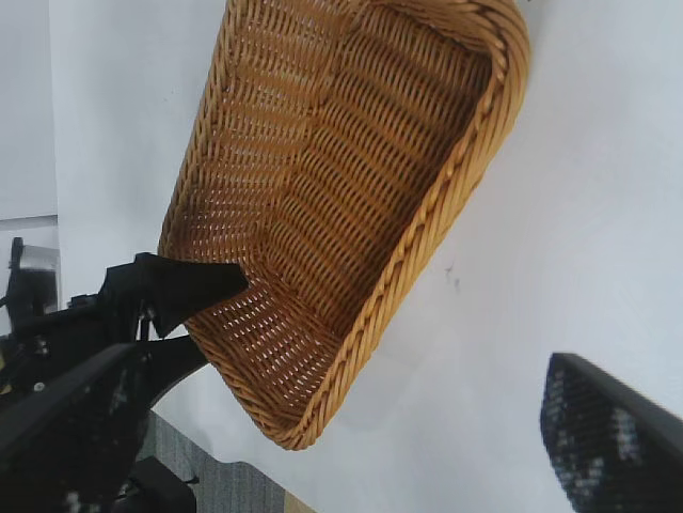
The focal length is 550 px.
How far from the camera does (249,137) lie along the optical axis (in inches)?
14.95

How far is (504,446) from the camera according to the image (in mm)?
330

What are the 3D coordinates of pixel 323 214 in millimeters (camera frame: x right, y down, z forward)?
(-15, -22, 399)

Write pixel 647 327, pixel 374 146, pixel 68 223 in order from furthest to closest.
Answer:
pixel 68 223 > pixel 374 146 > pixel 647 327

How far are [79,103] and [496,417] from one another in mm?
545

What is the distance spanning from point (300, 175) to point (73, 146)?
361mm

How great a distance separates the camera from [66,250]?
670 mm

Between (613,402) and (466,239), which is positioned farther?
(466,239)

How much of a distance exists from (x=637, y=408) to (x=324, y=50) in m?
0.329

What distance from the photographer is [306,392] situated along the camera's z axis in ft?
1.165

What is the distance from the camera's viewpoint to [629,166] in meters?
0.274

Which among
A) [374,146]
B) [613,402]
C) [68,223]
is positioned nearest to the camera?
[613,402]

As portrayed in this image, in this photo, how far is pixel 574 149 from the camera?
28.9 cm

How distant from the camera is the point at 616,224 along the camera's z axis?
0.916ft

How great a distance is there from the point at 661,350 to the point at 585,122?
0.120 metres

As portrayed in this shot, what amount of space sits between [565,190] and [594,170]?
0.057ft

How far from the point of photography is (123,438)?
0.361 feet

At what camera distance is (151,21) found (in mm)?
515

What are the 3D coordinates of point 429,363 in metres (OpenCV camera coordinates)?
(0.055, 0.078, 0.356)

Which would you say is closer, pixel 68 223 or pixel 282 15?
pixel 282 15

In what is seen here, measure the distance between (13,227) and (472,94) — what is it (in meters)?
0.605

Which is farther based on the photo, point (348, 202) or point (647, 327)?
point (348, 202)

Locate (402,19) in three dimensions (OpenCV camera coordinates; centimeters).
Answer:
(3.6, -14.1, 34.6)
